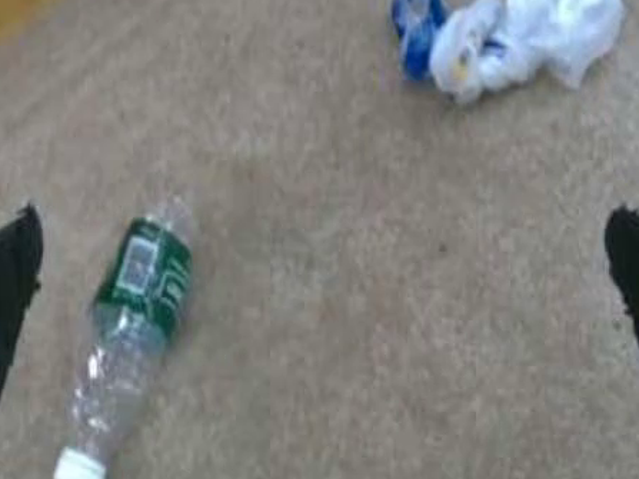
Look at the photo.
Question: Tell which is farther away: pixel (86,260) or the small bottle near (129,341).
Answer: pixel (86,260)

Question: Give the 3D distance separating pixel (571,67) and the white-blue wad near (513,27). [mm]
Answer: 45 millimeters

Question: At what distance from the camera does the white-blue wad near (513,27) appear, in mm?
Answer: 497 millimeters

Question: What's farther from the viewpoint: pixel (296,29) or pixel (398,268)?
Answer: pixel (296,29)

Question: What's the camera's distance to pixel (571,67), in mm?
Answer: 498 millimeters

Question: Estimate depth: pixel (23,399). [mm]
Answer: 488 millimeters

Question: So how far away from us is pixel (400,180) in this picture, in mm?
Answer: 505 millimeters

